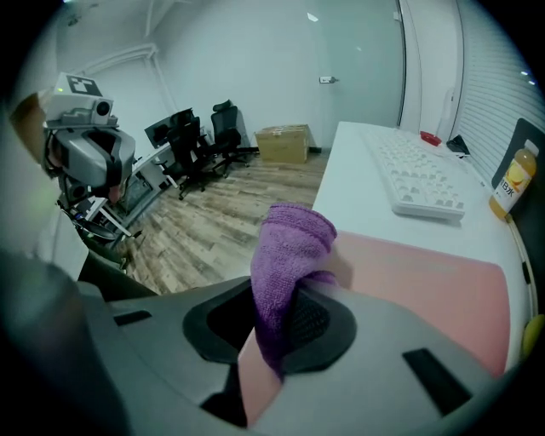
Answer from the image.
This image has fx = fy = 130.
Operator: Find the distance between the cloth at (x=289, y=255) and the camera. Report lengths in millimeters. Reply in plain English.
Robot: The cloth at (x=289, y=255) is at a depth of 84 millimeters.
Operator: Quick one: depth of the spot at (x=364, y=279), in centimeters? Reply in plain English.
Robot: In this image, the depth of the spot at (x=364, y=279) is roughly 10.4 centimeters.
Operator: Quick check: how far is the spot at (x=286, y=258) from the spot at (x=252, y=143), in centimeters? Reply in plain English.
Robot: distance from the spot at (x=286, y=258) to the spot at (x=252, y=143) is roughly 250.6 centimeters
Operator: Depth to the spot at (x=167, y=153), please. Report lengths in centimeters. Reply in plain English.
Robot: The camera is separated from the spot at (x=167, y=153) by 177.8 centimeters.
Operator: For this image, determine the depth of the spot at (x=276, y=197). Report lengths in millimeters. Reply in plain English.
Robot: The spot at (x=276, y=197) sits 1338 millimeters from the camera.
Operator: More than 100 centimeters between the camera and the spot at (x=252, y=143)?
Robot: yes
